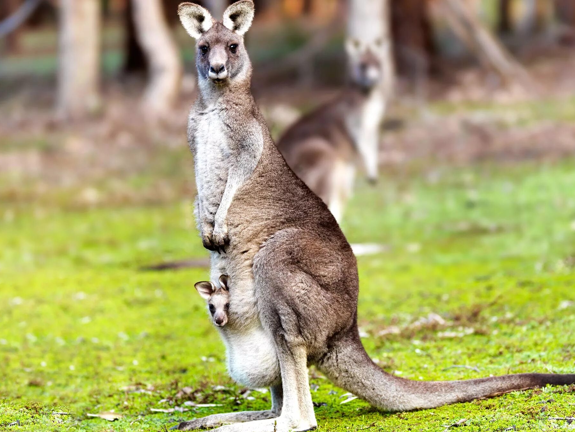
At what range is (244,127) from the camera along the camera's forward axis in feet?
15.4

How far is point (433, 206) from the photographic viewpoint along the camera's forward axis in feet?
38.0

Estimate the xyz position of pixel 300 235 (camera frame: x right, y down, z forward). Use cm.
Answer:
(7, 10, 452)

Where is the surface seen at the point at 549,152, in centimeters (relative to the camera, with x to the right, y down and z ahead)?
(411, -100, 1388)

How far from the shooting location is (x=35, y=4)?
22.8 m

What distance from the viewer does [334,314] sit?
14.4 ft

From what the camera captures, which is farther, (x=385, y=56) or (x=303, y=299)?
(x=385, y=56)

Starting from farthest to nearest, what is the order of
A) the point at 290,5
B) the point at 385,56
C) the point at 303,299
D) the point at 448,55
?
the point at 290,5
the point at 448,55
the point at 385,56
the point at 303,299

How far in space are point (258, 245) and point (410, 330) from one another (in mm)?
2350

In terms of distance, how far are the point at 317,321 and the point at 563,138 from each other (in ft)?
36.4

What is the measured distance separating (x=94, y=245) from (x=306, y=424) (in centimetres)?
700

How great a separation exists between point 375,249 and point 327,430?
5619 mm

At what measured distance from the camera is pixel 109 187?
13.5m

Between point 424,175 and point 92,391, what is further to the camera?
point 424,175

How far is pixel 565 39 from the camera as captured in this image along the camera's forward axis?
2217 centimetres

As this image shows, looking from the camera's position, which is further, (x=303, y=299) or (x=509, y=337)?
(x=509, y=337)

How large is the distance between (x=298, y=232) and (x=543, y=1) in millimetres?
33542

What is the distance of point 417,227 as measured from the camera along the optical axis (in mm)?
10894

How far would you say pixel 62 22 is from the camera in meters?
17.0

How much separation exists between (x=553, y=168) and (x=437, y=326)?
22.5 feet

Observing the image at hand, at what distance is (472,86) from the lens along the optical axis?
1803 centimetres

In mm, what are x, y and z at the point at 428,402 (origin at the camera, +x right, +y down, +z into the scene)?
(709, 935, 4472)

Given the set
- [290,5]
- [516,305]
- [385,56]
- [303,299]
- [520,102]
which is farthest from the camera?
[290,5]
